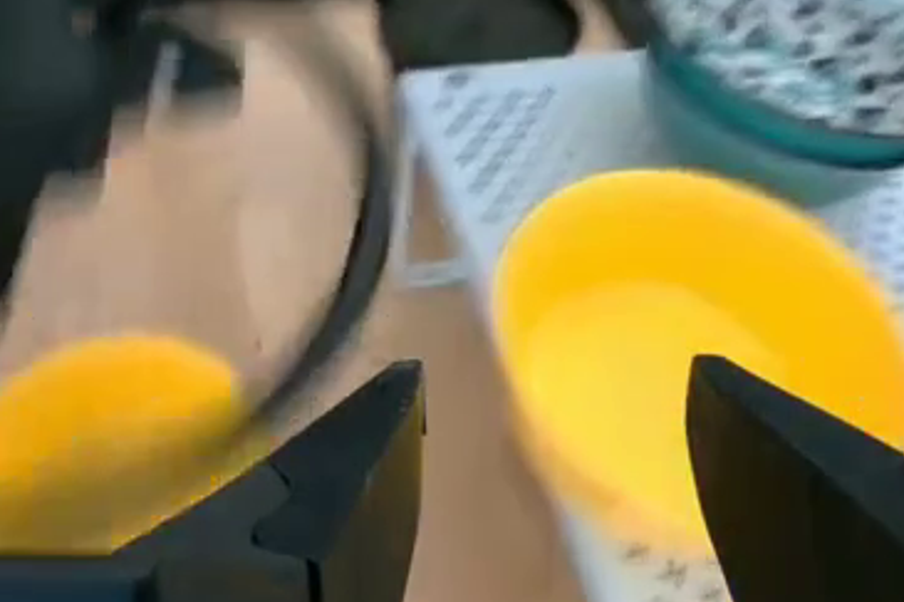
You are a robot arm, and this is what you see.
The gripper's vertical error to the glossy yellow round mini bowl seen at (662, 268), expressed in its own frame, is 0.045 m down.
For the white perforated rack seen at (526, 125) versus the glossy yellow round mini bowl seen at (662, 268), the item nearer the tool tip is the glossy yellow round mini bowl.
